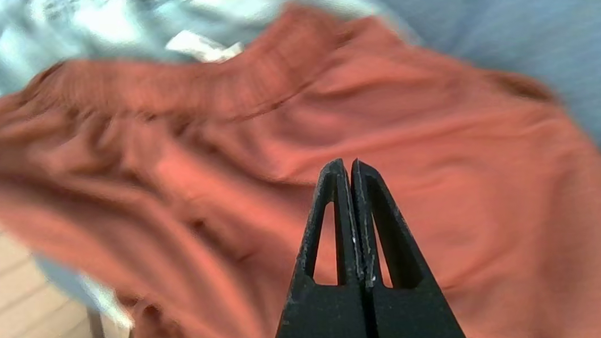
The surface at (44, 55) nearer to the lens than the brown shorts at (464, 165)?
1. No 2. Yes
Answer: 1.
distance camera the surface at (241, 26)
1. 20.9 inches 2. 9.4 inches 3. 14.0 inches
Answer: 2.
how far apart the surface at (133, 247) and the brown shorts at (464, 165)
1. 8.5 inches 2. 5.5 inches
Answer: 1.
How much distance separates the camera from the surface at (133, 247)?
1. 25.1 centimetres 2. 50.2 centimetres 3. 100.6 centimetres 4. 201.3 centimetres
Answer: 1.
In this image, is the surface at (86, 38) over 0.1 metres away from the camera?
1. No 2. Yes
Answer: 2.
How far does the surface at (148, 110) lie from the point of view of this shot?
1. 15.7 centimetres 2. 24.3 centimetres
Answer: 2.
